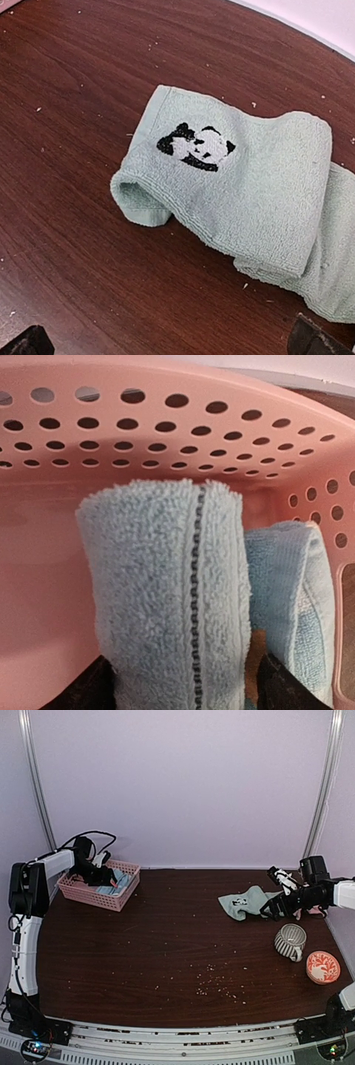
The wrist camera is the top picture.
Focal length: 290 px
Question: Is the sage green towel at pixel [247, 185] further left than the gripper is? Reply YES or NO.
Answer: NO.

Question: How far away does the sage green towel at pixel [247, 185] sit from the point where this was shot? Use cm.
Answer: 22.2

